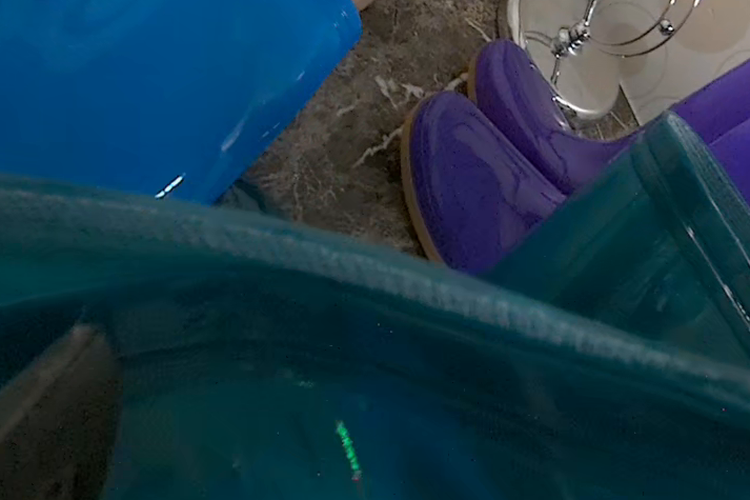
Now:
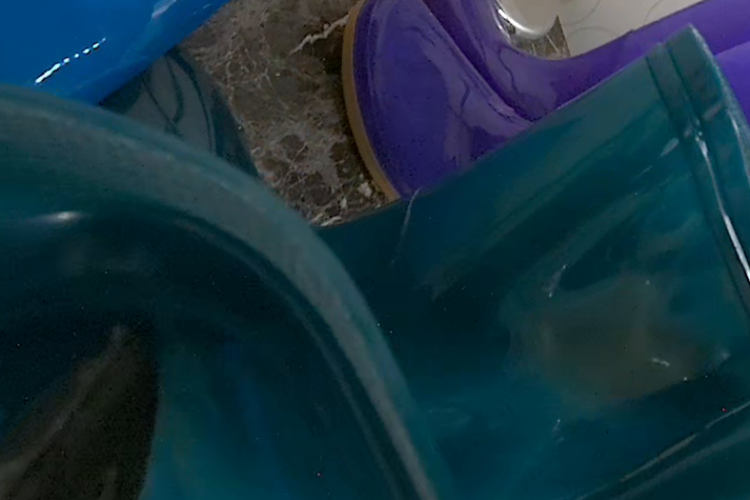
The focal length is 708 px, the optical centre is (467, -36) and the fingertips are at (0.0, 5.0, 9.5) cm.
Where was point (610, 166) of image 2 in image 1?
[613, 252]
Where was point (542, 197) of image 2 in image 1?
[561, 281]
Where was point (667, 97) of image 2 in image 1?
[650, 187]
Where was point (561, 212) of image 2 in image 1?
[581, 293]
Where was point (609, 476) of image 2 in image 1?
out of view
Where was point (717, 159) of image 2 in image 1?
[708, 242]
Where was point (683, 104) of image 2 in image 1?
[665, 193]
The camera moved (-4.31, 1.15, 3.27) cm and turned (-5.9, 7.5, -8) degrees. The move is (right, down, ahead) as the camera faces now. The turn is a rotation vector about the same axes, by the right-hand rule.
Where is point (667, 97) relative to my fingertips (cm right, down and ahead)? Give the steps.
Match in image 1: (650, 187)
Lens distortion: small
With the camera's turn undone = (650, 187) rotated by (5.9, -7.5, 8) degrees = (524, 121)
Disparity in x = 524 - 667 = -143 px
Pixels from centre = 524 - 467 = 57 px
Depth = (focal length * move right - pixels from centre * move ahead) / disparity = (708 * (-4.31) - 57 * 3.27) / (-143) = (-3051.48 - 186.39) / (-143) = -3237.87 / (-143) = 22.6 cm
Right of the camera ~ 6.4 cm
Down from the camera ~ 4.0 cm
From the fingertips = (right, down, depth) - fingertips = (6.4, 4.0, 22.6) - (0.0, 5.0, 9.5) = (6.4, -1.0, 13.1) cm
Between the fingers? no
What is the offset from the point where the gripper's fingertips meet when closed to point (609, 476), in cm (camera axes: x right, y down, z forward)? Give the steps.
Match in image 1: out of view, so can't triangulate
Depth ~ 24.7 cm
Right of the camera ~ 5.0 cm
Down from the camera ~ 16.8 cm
From the fingertips = (right, down, depth) - fingertips = (5.0, 16.8, 24.7) - (0.0, 5.0, 9.5) = (5.0, 11.8, 15.2) cm
Between the fingers? no
